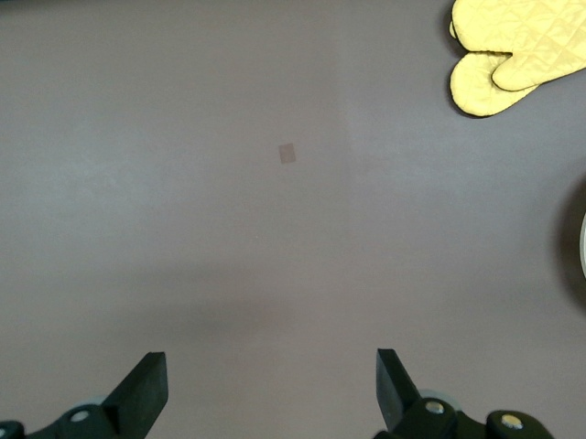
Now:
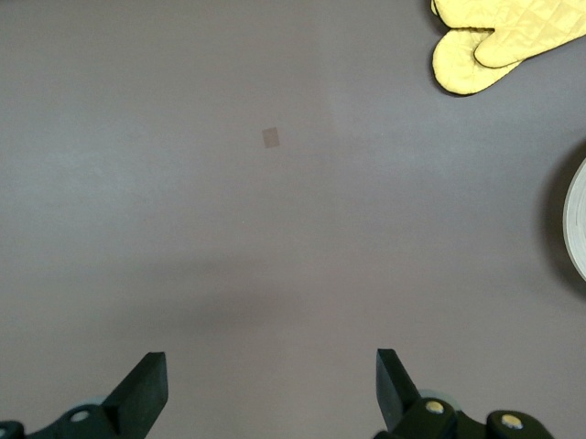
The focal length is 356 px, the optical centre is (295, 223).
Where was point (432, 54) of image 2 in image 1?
[450, 76]
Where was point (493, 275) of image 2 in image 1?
[508, 297]
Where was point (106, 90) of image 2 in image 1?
[124, 101]
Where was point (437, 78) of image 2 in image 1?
[454, 99]
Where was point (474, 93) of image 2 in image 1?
[491, 115]
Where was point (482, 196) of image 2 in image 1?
[497, 217]
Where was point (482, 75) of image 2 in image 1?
[499, 98]
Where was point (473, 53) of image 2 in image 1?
[491, 76]
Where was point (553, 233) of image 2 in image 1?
[568, 256]
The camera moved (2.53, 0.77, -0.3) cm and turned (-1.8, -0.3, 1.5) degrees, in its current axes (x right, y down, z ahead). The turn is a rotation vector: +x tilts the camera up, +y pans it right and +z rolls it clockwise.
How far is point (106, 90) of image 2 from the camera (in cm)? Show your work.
In image 1: (124, 101)
Lens distortion: small
Without the rotation = (124, 101) rotated by (1.8, 0.3, -1.5) degrees = (121, 93)
Disparity in x = 121 - 106 = 15 px
Pixels from centre = 121 - 295 = -174 px
Depth = (focal length * move right - pixels from centre * move ahead) / disparity = (356 * 2.53 - (-174) * (-0.3)) / 15 = (900.68 - 52.2) / 15 = 848.48 / 15 = 56.6 cm
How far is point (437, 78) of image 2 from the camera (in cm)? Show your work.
In image 1: (454, 99)
Lens distortion: small
Without the rotation = (454, 99) rotated by (1.8, 0.3, -1.5) degrees = (455, 82)
Disparity in x = 455 - 437 = 18 px
Pixels from centre = 455 - 295 = 160 px
Depth = (focal length * move right - pixels from centre * move ahead) / disparity = (356 * 2.53 - 160 * (-0.3)) / 18 = (900.68 - (-48)) / 18 = 948.68 / 18 = 52.7 cm
